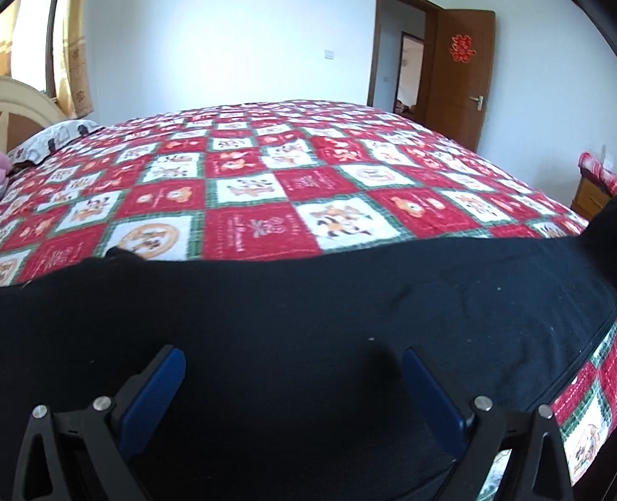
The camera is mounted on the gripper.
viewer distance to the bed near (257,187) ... 11.0 inches.
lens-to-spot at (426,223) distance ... 9.0 inches.
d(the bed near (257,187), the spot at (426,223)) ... 7.1 inches.
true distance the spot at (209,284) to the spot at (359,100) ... 103.2 inches.
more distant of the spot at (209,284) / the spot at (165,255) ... The spot at (165,255).
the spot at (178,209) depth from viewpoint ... 8.8 inches.
